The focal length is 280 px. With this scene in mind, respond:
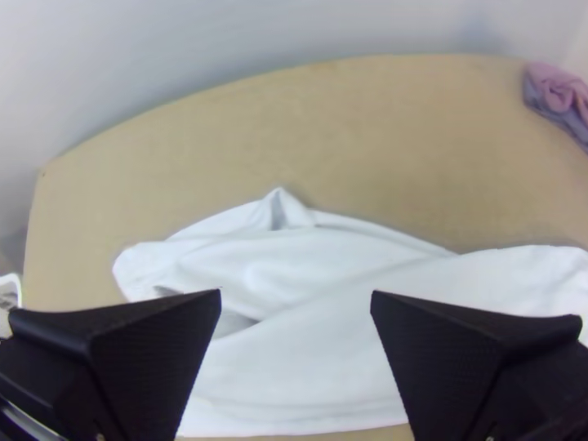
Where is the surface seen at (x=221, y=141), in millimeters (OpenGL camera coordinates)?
(-97, 106, -361)

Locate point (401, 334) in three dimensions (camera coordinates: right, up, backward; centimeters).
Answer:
(3.7, -3.9, -8.6)

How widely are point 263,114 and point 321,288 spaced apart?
246mm

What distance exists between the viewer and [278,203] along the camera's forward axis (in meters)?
0.306

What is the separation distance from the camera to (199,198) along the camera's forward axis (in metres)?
0.331

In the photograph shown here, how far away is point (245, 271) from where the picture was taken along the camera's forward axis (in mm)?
288

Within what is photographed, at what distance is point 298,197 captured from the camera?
31.8 centimetres

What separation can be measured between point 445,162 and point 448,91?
0.149 metres

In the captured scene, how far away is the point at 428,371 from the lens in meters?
0.068

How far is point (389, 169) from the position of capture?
0.322 metres

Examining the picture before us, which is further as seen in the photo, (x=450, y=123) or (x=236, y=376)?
(x=450, y=123)

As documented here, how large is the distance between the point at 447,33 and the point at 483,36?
0.113 meters

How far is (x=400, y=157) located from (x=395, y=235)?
10.5cm

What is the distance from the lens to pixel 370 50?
43.9 cm

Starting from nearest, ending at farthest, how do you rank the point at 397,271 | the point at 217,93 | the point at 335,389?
the point at 335,389
the point at 397,271
the point at 217,93

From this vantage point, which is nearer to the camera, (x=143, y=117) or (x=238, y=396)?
(x=238, y=396)

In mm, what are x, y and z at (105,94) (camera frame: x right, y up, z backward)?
(-316, 214, -362)

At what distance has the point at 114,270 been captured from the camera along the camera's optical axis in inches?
11.90

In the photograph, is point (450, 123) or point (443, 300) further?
point (450, 123)

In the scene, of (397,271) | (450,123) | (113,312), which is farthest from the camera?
(450,123)

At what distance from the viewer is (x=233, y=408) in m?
0.235

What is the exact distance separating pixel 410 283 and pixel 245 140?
0.266 metres

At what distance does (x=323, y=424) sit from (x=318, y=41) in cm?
53.5
